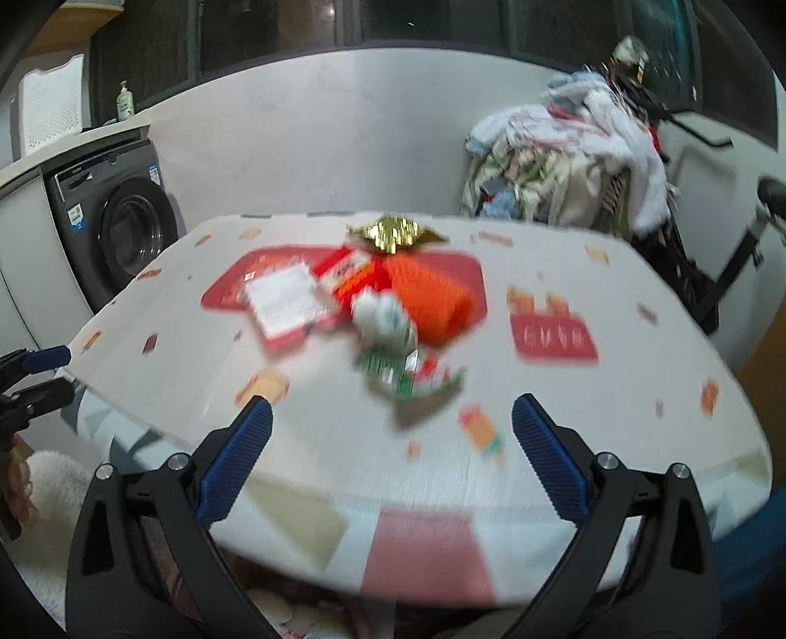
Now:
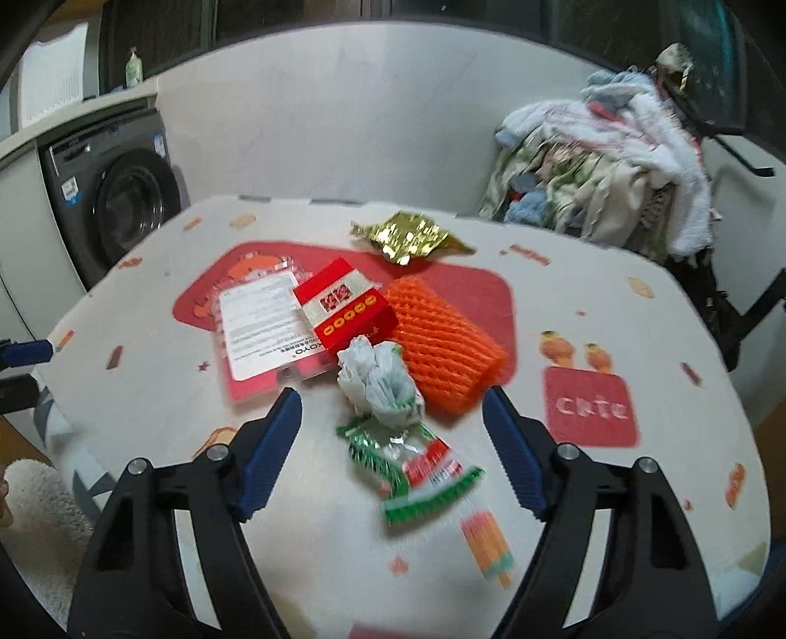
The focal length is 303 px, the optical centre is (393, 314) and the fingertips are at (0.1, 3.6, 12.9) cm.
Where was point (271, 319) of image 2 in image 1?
[293, 296]
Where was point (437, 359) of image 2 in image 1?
[424, 306]
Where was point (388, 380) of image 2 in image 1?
[389, 314]
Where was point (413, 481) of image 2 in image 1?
[413, 381]
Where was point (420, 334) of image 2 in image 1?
[409, 291]
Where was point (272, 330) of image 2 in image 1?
[295, 303]
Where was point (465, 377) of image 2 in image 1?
[445, 315]
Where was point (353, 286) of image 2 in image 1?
[356, 262]
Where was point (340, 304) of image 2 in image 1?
[348, 275]
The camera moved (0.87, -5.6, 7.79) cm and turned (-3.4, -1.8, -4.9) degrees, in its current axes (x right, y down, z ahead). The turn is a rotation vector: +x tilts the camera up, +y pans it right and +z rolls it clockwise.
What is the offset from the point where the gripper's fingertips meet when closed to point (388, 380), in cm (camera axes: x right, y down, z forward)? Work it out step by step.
Match in image 1: (389, 314)
Lens distortion: small
Corrected for the turn = (389, 314) rotated by (3.4, 1.8, 4.9) degrees = (399, 296)
Parallax in y = 296 - 380 = -84 px
Pixels from centre = 296 - 314 = -18 px
Depth = (focal length * move down - pixels from centre * move ahead) / parallax = (303 * (-5.6) - (-18) * 7.79) / (-84) = (-1696.8 - (-140.22)) / (-84) = -1556.58 / (-84) = 18.5 cm
Right of the camera = (x - centre x) * depth / focal length = (388 - 393) * 18.5 / 303 = -0.3 cm
Down from the camera = (y - centre y) * depth / focal length = (380 - 314) * 18.5 / 303 = 4.0 cm
Offset = (right, down, depth) - fingertips = (-0.3, 4.0, 18.5) - (0.1, 3.6, 12.9) = (-0.4, 0.4, 5.6) cm
Is that point where the fingertips would close? no
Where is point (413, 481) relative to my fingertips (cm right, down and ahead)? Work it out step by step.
Match in image 1: (413, 381)
Lens distortion: too large to triangulate
Depth by eye: about 15.4 cm
Right of the camera: about 1.1 cm
Down from the camera: about 9.5 cm
Offset = (right, down, depth) - fingertips = (1.1, 9.5, 15.4) - (0.1, 3.6, 12.9) = (1.0, 5.9, 2.5) cm
Is that point where the fingertips would close? no
